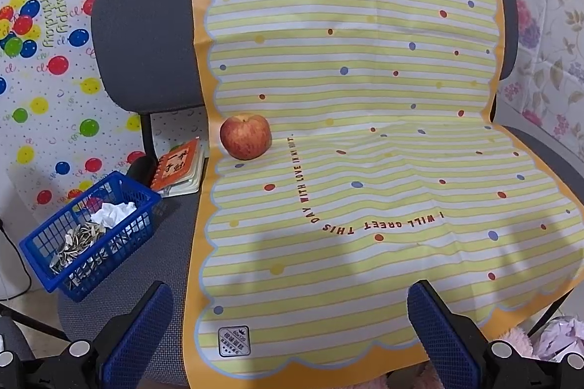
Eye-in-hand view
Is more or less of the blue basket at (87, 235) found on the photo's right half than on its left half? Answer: less
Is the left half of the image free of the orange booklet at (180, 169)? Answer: no
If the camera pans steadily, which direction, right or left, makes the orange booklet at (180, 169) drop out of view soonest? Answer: right
